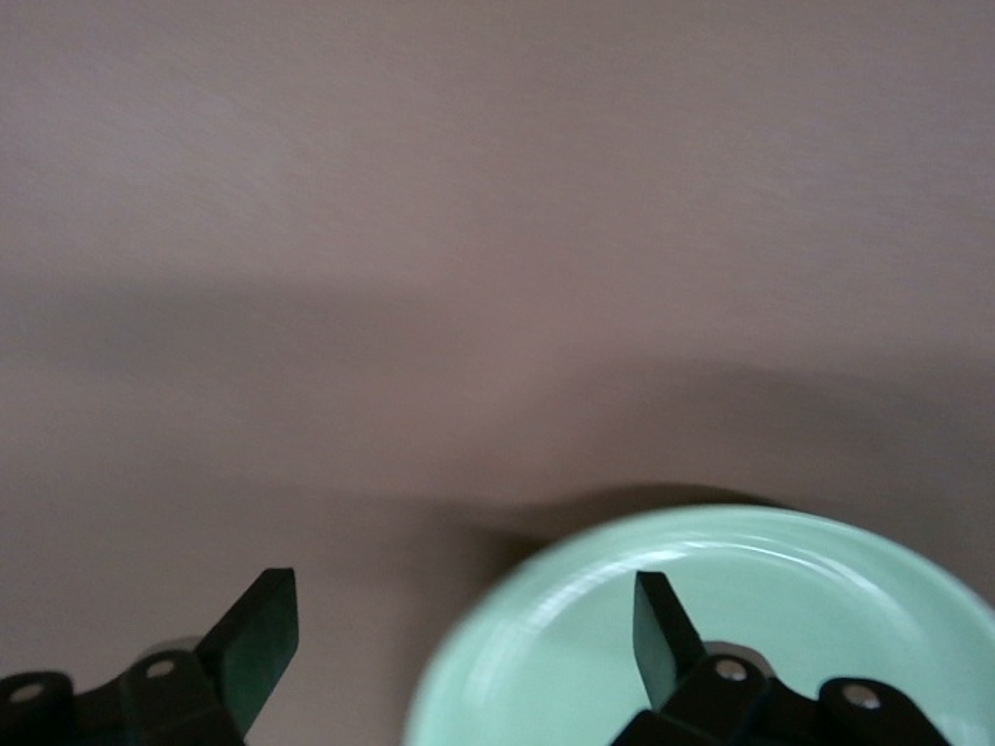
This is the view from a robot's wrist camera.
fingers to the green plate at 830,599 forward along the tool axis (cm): 3.1
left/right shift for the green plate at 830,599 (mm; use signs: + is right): +118
